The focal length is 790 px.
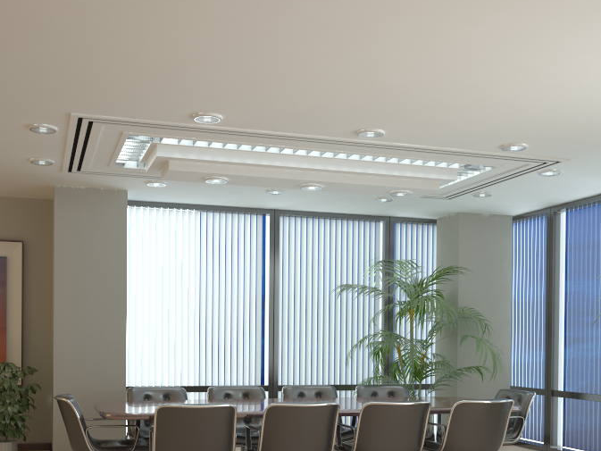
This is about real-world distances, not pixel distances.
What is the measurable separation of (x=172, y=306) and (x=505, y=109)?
527 centimetres

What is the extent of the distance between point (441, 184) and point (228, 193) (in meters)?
2.50

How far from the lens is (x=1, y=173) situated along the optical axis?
820 centimetres

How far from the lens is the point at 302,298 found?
10323 mm

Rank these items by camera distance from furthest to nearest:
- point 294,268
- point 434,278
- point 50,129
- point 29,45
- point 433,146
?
point 294,268 > point 434,278 > point 433,146 > point 50,129 > point 29,45

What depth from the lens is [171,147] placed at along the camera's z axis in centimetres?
701

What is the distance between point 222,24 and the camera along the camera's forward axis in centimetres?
442

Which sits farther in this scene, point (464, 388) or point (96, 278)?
point (464, 388)

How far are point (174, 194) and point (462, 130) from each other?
3.92 m

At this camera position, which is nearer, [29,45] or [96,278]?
[29,45]

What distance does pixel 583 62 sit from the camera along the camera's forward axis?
497 centimetres

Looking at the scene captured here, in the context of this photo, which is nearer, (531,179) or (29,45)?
(29,45)

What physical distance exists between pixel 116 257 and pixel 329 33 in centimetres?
509

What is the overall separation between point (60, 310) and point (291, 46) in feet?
16.6

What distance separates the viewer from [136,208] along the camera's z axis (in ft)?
32.1

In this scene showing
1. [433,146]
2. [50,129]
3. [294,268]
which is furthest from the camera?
[294,268]

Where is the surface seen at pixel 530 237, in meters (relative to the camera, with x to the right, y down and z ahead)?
(3.03, 0.16, 10.55)

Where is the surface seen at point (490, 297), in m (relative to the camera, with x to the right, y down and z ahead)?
(2.50, 0.95, 10.36)

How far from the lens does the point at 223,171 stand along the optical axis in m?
7.26

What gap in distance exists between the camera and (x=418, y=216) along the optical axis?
424 inches

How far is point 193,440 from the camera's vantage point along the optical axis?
5998 millimetres

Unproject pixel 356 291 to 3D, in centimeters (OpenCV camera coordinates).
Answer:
(70, 83, 986)

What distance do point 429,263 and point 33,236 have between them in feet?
17.2
